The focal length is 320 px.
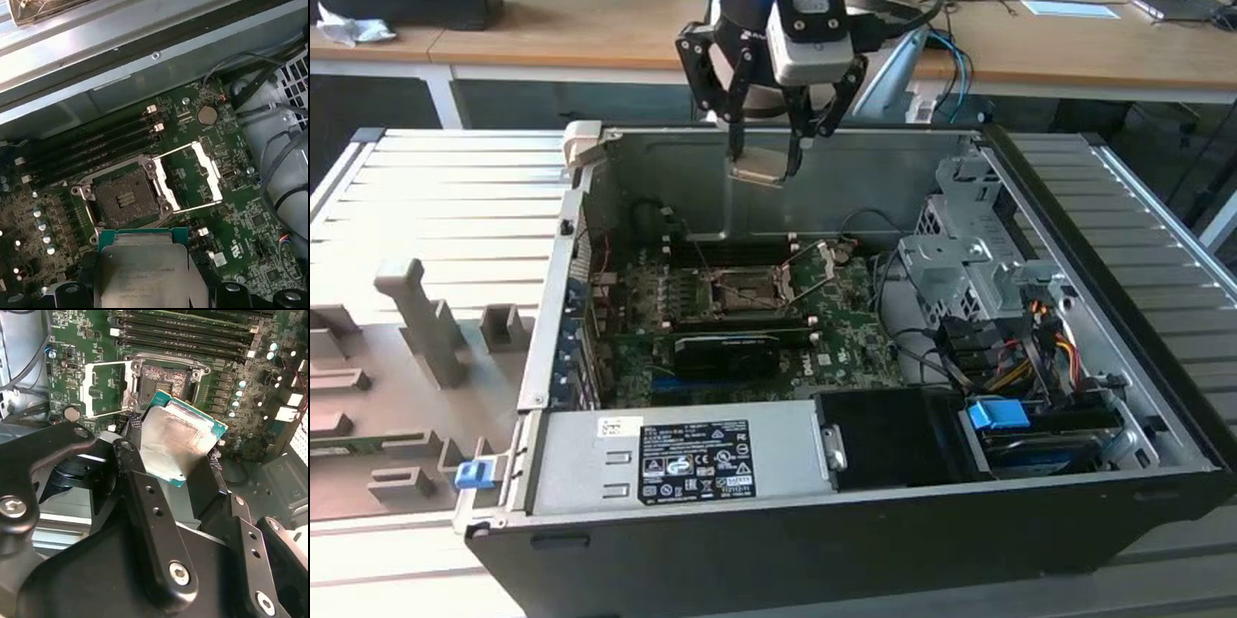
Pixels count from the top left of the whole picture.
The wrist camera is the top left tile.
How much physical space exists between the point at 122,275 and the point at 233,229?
21.4cm

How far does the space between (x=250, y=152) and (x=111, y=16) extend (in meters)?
0.222

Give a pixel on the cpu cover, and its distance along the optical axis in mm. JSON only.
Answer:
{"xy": [196, 176], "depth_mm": 345}

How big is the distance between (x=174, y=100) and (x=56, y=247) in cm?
20.0

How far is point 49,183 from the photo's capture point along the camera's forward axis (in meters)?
0.334

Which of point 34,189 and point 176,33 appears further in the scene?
point 34,189

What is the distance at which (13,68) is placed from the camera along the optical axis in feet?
1.172

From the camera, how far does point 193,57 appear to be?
262 millimetres

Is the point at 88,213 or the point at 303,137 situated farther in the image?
the point at 88,213

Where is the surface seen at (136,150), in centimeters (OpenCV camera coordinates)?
(-1.9, -0.4, 34.0)

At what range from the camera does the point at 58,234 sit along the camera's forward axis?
13.08 inches

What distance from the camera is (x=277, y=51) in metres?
0.354

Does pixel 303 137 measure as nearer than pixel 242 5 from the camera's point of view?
No

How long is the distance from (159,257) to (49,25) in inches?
12.42

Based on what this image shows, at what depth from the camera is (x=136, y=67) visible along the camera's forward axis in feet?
0.643

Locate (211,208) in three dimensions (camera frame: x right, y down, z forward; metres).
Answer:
(0.060, 0.057, 0.345)

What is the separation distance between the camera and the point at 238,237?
1.135 ft

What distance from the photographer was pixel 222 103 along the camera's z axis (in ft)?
1.148
